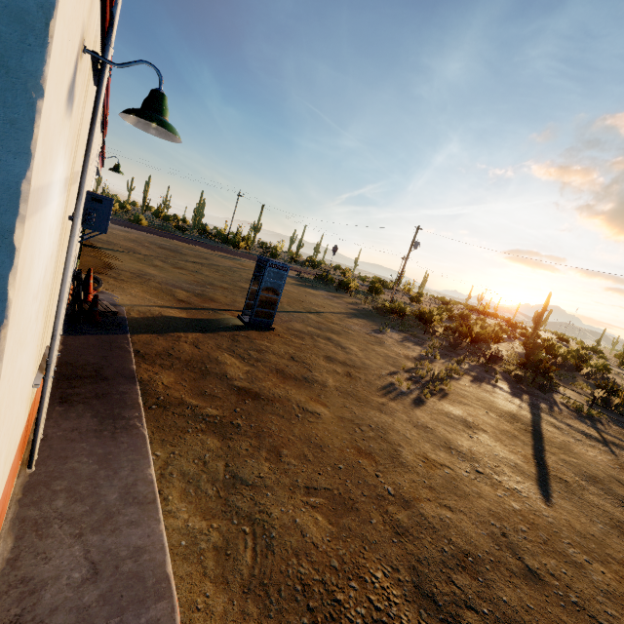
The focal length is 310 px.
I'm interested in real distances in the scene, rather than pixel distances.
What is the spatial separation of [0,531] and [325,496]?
3.67 meters

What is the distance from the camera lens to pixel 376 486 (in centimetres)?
533

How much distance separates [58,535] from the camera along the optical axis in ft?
10.1

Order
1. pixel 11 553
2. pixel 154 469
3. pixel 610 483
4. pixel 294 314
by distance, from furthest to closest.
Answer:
pixel 294 314, pixel 610 483, pixel 154 469, pixel 11 553

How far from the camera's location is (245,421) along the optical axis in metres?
5.95

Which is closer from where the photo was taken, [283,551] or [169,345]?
[283,551]

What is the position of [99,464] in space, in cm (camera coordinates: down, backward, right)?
(196, -401, -272)

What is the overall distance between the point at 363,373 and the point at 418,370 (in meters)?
3.36

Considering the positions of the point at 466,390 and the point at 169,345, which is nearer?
the point at 169,345

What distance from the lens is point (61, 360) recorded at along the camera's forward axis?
5.99 meters

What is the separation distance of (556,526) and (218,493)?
6160 mm

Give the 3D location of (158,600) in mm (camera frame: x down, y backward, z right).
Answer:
(2606, -2822, -1389)

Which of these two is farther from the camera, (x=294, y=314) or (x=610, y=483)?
(x=294, y=314)

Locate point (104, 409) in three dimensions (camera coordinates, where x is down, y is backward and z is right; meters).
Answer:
(1.58, -5.03, -3.34)

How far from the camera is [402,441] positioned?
7.12 m

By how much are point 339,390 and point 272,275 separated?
5270mm

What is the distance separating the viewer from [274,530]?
389 centimetres

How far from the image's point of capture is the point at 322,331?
50.6 ft

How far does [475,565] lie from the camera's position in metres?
4.30

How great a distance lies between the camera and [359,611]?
3246 millimetres

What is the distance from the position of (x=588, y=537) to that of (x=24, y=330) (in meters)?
8.97

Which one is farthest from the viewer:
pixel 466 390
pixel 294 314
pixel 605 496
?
pixel 294 314

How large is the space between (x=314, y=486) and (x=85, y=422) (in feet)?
11.7
